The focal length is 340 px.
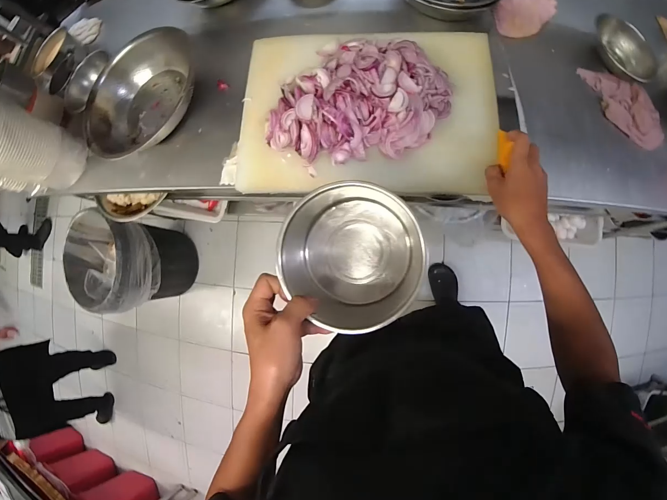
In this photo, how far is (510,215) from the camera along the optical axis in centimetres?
38.4

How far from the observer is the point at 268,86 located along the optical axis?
0.522 m

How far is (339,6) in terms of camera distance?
55.8cm

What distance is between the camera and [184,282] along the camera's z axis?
1.528 m

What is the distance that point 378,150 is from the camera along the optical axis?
499mm

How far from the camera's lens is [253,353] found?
1.037 feet

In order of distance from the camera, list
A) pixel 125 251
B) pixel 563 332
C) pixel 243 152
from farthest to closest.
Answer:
pixel 125 251
pixel 243 152
pixel 563 332

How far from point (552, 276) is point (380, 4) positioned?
1.914 feet

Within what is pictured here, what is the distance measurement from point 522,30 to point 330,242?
1.825 feet

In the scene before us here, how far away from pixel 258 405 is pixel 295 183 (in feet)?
1.083

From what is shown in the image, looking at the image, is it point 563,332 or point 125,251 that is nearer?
point 563,332

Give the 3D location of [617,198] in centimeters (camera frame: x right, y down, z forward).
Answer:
(55.0, -8.9, 46.9)

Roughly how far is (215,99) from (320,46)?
0.232 m

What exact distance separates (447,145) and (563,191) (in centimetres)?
23.1

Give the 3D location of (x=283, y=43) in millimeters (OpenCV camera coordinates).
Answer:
(-91, -374, 522)

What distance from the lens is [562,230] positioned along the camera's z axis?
3.345ft

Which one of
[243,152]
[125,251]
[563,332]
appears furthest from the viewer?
[125,251]

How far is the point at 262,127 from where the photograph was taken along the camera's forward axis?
524 millimetres

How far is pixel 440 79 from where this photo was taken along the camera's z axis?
454mm

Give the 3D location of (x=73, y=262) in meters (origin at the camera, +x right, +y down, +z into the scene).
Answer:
(-1.036, 0.066, 1.051)

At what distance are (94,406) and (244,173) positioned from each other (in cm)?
185.0
